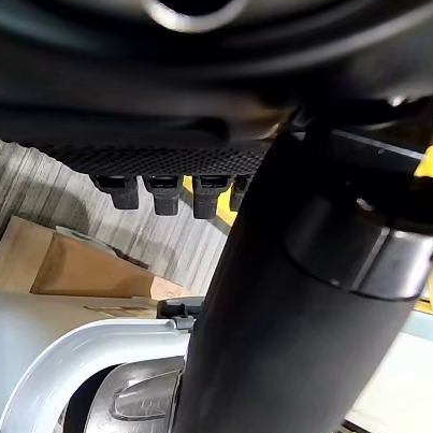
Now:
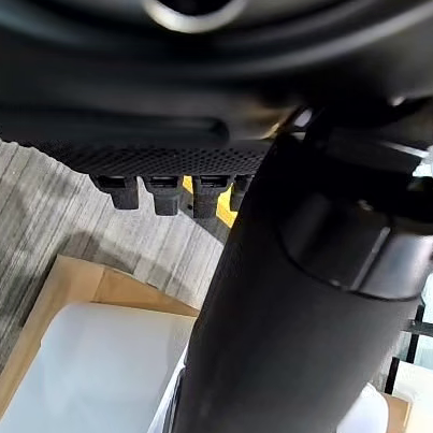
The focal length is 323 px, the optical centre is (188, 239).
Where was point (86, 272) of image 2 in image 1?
[36, 235]
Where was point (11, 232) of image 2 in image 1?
out of view
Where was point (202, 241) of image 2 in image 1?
hidden
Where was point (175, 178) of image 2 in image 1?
on the gripper
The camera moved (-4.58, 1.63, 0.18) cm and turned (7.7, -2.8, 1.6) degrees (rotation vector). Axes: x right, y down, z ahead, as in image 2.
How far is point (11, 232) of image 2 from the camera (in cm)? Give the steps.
Same point in image 1: out of view, so can't triangulate
Depth: about 53.8 cm
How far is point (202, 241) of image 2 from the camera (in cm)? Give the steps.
Same point in image 1: hidden, so can't triangulate
Depth: about 84.0 cm
